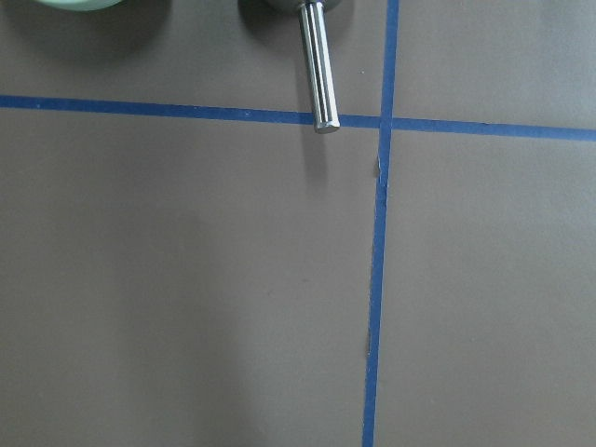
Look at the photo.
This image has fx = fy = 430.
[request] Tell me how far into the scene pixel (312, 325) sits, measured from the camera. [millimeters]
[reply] 372 mm
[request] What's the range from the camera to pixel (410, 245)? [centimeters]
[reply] 37.4 cm
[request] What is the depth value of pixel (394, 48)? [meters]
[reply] 0.364 m
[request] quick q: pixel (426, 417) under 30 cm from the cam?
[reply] no
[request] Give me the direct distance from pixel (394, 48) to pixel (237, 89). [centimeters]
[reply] 13.7 cm
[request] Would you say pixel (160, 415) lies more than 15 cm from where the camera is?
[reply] yes
